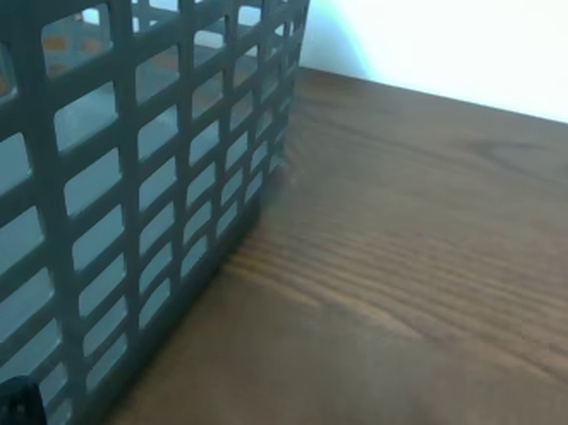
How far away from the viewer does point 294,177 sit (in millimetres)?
458

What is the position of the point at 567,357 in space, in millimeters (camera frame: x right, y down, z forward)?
(164, 84, 314)

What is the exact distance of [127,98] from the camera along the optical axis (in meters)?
0.177

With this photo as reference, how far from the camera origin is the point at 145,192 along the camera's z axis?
8.86 inches

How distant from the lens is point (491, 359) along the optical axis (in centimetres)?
31.0

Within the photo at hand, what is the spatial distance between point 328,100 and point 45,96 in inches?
18.20

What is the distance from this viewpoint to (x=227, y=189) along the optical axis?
30.3cm

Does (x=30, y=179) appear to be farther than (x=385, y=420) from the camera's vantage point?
No

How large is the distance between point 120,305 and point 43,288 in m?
0.047

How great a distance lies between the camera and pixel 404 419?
10.90 inches

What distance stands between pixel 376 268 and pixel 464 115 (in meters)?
0.273

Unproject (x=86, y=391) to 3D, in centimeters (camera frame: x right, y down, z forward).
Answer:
(-7.9, 7.2, 22.6)

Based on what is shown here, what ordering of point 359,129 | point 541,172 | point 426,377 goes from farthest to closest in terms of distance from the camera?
1. point 359,129
2. point 541,172
3. point 426,377

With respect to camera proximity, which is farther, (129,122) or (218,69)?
(218,69)

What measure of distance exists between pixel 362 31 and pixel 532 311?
1.233 ft

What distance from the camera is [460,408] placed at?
283 millimetres

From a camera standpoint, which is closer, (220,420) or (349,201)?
(220,420)

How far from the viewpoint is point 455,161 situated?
1.616 ft

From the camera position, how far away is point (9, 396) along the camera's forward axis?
91mm

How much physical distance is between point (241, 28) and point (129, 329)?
13.9 centimetres

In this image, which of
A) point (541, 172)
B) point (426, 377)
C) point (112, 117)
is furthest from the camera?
point (541, 172)

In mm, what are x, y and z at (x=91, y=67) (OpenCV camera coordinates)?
(-53, -40, 157)

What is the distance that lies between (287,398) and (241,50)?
0.172 metres
